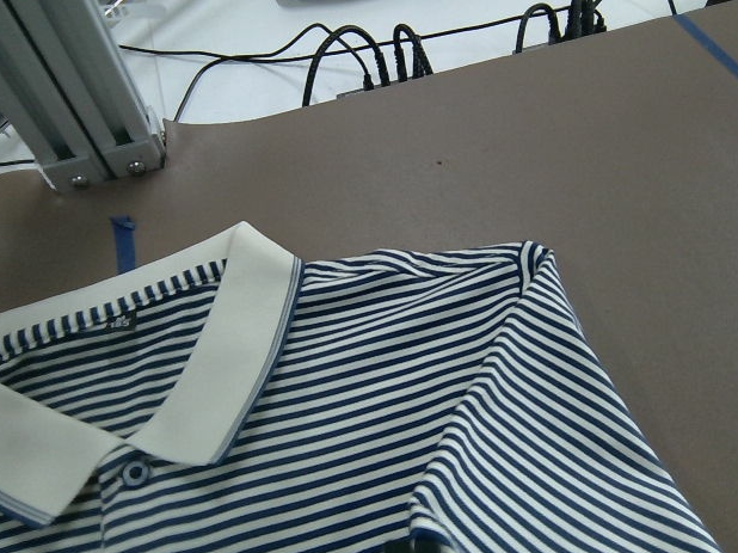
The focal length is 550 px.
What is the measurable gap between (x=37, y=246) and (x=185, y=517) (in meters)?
0.181

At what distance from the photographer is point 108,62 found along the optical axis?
0.894 feet

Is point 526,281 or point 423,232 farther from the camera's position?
point 423,232

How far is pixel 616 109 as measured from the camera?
0.351 meters

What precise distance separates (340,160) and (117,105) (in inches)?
4.96

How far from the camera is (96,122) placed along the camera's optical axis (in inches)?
11.63

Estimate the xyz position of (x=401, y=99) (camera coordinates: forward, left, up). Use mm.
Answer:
(363, -22, 116)

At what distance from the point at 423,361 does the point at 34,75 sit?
0.764 ft

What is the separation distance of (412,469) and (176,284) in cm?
14.9

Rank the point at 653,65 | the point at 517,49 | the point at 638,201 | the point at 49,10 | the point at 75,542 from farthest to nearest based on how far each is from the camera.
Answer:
the point at 517,49, the point at 653,65, the point at 638,201, the point at 49,10, the point at 75,542

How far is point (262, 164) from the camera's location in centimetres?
33.6

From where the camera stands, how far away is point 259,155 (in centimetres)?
34.1

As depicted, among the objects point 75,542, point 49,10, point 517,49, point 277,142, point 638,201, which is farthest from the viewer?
point 517,49

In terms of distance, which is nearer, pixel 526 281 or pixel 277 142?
pixel 526 281

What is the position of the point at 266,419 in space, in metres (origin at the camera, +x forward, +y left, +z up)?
(0.247, 0.046, -0.064)

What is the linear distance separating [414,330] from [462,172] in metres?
0.111

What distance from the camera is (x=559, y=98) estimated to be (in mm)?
358

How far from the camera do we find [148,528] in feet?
0.712

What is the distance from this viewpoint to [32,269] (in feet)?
0.984

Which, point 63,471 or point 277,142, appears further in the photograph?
point 277,142

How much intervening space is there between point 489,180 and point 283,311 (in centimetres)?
14.3

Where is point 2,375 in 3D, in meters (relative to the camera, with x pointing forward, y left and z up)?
(0.261, 0.174, -0.047)

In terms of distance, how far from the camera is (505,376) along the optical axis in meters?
0.236
